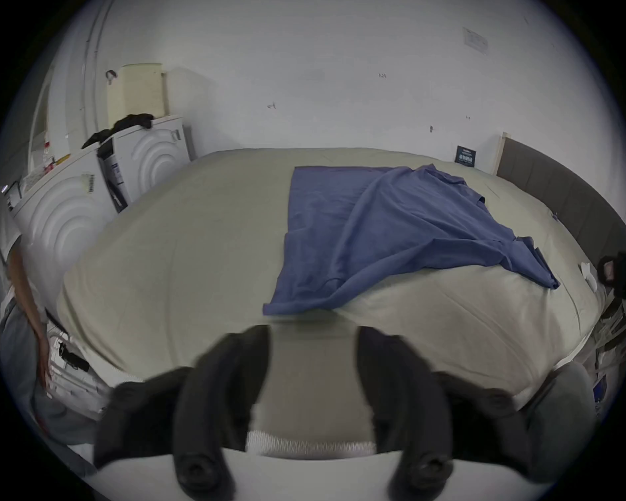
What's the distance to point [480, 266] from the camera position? approximately 23.7 cm
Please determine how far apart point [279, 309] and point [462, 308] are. approximately 23.2 cm
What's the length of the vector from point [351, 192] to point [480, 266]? approximately 31.4 cm
